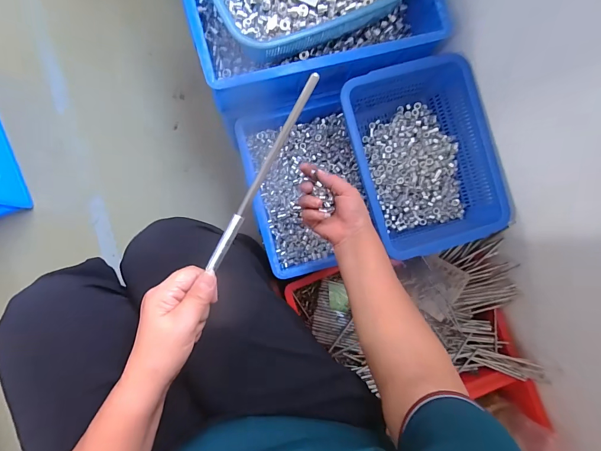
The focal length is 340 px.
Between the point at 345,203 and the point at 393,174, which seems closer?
the point at 345,203

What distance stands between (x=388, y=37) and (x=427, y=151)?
0.716 feet

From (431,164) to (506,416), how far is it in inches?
22.17

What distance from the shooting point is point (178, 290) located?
0.32m

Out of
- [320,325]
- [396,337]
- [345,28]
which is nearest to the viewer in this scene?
[396,337]

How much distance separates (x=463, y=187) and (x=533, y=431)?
49.8 cm

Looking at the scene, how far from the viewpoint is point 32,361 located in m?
0.33

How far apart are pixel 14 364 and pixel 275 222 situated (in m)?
0.44

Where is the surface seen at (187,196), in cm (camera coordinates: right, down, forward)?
(-28.4, -7.3, 82.3)

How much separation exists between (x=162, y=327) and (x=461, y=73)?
0.61m

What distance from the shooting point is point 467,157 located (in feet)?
2.12

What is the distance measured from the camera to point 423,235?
633 millimetres

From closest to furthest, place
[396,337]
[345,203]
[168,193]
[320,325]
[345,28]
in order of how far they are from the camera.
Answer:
[396,337] → [345,203] → [345,28] → [320,325] → [168,193]

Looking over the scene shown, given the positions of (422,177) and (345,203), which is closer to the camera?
(345,203)

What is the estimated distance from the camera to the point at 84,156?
0.76 metres

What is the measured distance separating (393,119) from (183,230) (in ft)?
1.52

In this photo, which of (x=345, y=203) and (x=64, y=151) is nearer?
(x=345, y=203)

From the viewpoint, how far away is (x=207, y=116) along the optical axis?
83.2 cm

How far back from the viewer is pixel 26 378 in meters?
0.32

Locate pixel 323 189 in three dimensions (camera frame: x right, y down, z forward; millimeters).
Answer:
(32, -53, 511)

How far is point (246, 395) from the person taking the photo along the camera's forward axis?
39.2cm

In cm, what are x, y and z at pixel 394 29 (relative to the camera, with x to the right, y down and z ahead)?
(16.8, -35.6, 64.0)

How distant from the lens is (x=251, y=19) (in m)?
0.56
